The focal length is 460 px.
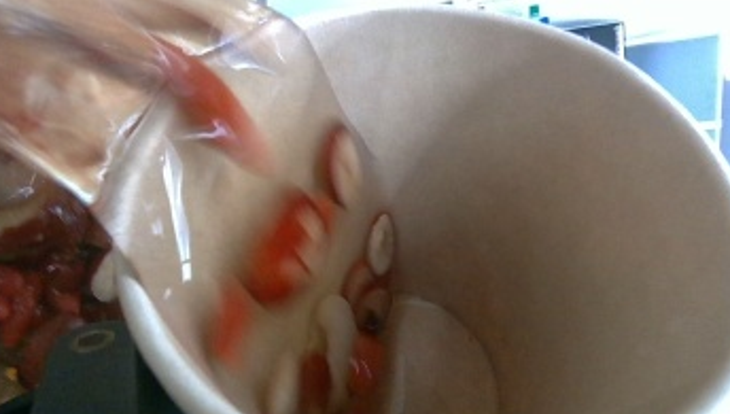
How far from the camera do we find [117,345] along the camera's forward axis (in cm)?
6.4

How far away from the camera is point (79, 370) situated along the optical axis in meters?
0.059

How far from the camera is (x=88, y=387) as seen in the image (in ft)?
0.186

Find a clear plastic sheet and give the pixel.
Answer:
(115, 90)

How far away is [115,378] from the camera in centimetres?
5.8

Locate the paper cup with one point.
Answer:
(559, 226)
